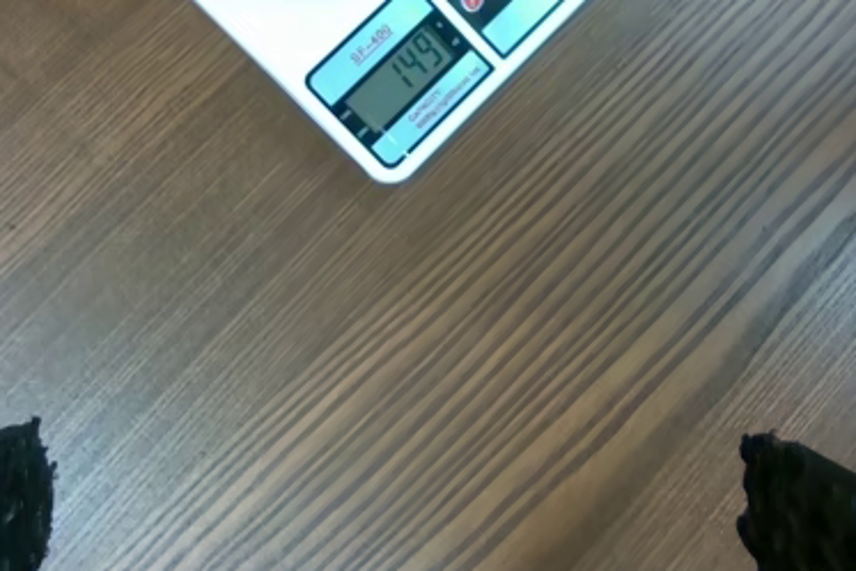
To get my fingers lined up with the white scale at (393, 44), which way and how far do I move sideways (cm)? Answer: Roughly 0.9 centimetres left.
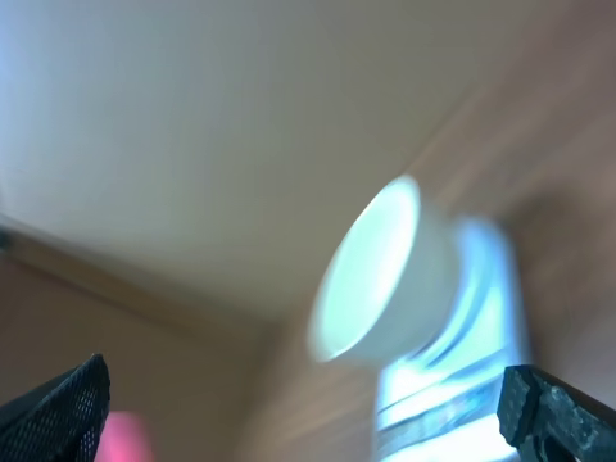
To get my fingers lined up with the white scale at (439, 385), which way and how far do I move sideways (cm)? Answer: Roughly 10.0 centimetres right.
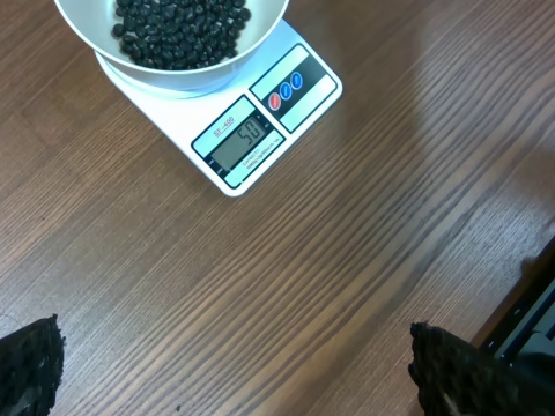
To get my fingers lined up with the white scale at (235, 127), which way and how far do I move sideways (cm)? Answer: Roughly 0.9 centimetres left.
